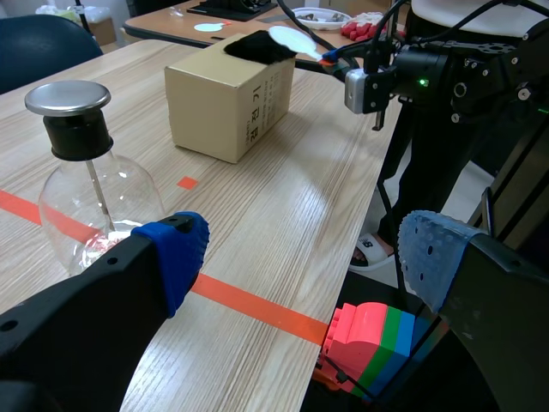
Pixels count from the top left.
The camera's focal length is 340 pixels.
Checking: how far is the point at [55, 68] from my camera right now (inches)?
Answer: 24.0 inches
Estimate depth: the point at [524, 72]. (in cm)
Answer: 30.7 centimeters
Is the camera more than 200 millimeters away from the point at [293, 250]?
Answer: Yes
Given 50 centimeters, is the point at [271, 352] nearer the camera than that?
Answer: Yes
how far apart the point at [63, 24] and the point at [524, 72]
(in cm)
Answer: 74.8 centimeters
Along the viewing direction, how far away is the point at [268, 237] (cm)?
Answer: 34.5 centimeters
